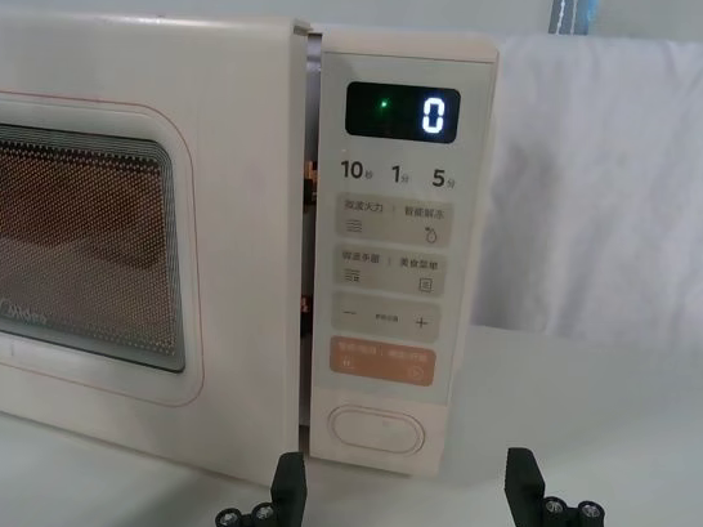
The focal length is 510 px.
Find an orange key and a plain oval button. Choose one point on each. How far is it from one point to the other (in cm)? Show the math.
Orange key: at (383, 361), depth: about 27.7 cm
Plain oval button: at (379, 432), depth: about 29.5 cm
Offset across the image: about 4.4 cm
Depth offset = 29.5 - 27.7 = 1.8 cm
Distance = sqrt(offset across the image^2 + depth offset^2) = sqrt(4.4^2 + 1.8^2) = 4.8 cm
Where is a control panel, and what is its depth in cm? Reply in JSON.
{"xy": [403, 179], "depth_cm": 24.1}
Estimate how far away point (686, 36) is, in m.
0.65
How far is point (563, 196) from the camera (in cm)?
57.9
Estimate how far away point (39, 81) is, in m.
0.23
